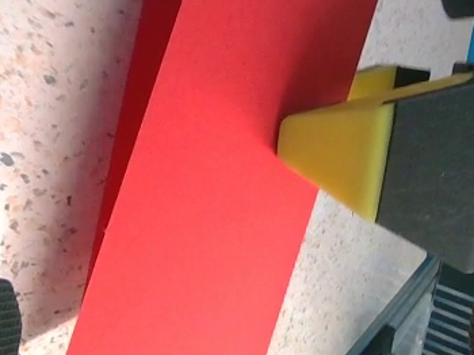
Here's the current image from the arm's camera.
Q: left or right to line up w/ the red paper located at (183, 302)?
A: Left.
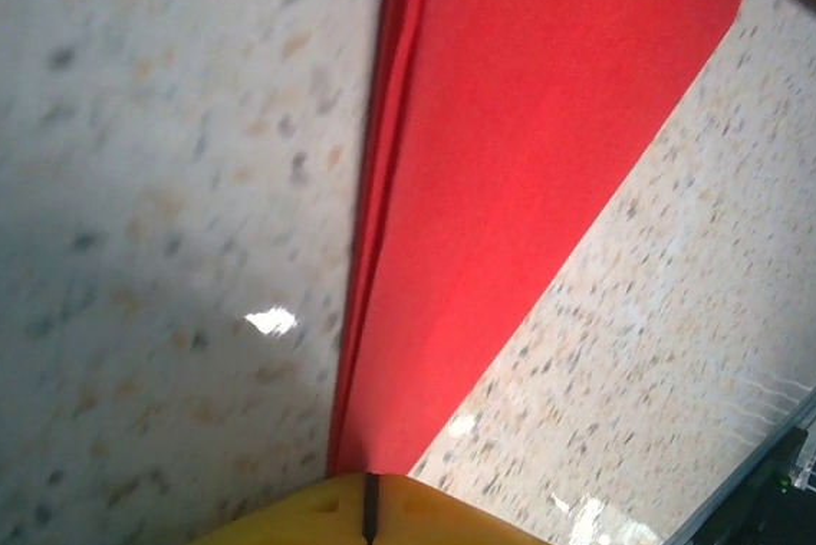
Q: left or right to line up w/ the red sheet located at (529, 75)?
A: Right.
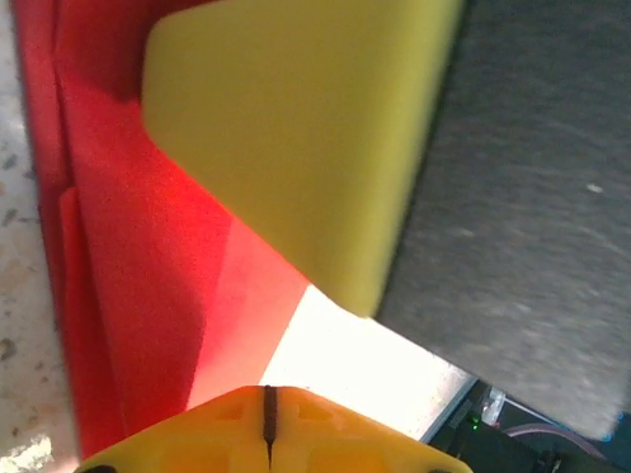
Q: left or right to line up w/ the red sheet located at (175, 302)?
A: Left.
